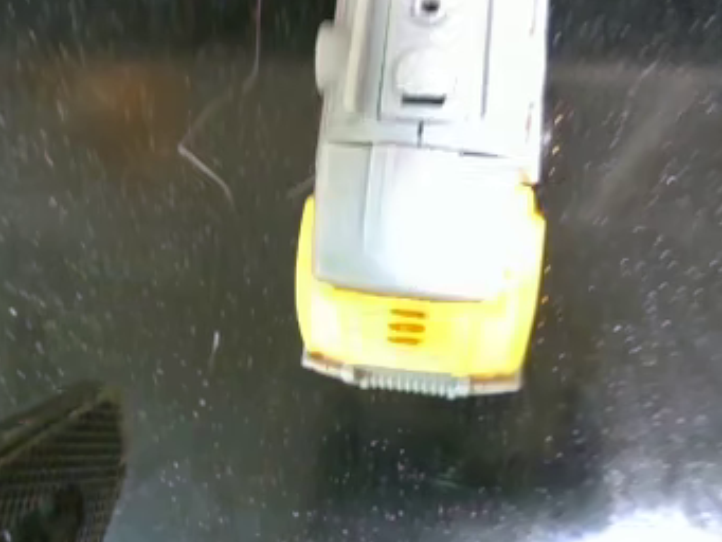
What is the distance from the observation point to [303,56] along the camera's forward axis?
0.219 m

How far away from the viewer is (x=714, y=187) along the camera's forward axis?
194 millimetres

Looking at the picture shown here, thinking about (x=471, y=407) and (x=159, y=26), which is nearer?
(x=471, y=407)

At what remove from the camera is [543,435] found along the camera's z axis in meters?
0.188

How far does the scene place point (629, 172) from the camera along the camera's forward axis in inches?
7.80

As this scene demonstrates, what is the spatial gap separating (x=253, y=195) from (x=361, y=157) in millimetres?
80

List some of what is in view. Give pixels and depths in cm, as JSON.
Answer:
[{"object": "toy truck", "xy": [426, 166], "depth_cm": 13.6}]

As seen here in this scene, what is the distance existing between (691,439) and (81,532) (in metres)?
0.154

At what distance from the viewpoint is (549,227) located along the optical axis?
0.199m

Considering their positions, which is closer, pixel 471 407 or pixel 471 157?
pixel 471 157

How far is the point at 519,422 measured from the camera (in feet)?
0.622

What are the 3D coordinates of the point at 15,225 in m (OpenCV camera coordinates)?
(-0.107, -0.014, 0.221)

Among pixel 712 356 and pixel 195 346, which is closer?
pixel 712 356

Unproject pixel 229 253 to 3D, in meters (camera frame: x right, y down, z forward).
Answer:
(-0.039, -0.006, 0.210)

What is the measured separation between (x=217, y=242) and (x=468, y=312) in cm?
9.3

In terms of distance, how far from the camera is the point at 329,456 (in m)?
0.195

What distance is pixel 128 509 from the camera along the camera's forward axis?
200 mm

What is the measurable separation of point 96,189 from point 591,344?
157mm
